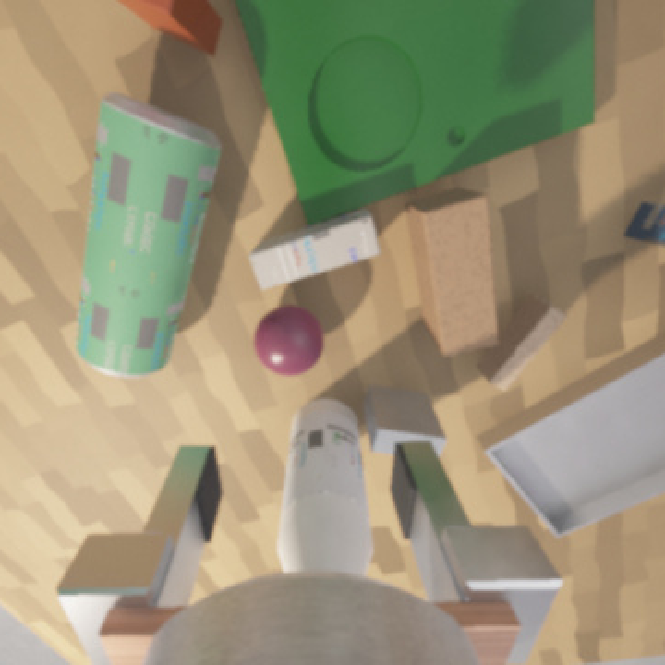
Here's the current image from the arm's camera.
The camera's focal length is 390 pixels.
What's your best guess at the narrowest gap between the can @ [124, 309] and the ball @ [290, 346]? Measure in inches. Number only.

1.7

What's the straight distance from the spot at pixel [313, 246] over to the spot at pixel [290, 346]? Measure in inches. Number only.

2.1

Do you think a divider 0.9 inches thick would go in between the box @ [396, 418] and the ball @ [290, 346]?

Yes.

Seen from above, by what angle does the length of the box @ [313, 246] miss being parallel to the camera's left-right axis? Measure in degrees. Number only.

16

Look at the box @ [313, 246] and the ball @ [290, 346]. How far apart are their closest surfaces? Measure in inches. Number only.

0.6

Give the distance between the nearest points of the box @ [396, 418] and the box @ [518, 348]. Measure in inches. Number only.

1.4

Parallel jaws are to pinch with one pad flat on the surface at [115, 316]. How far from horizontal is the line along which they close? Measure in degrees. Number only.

86

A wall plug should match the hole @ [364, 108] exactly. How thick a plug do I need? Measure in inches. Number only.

2.1

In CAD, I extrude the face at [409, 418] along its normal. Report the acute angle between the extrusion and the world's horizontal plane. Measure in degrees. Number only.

0

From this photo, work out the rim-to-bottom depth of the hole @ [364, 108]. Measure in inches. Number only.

0.2

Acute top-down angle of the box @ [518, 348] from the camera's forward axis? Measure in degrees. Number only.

29

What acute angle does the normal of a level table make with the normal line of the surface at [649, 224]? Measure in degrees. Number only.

90

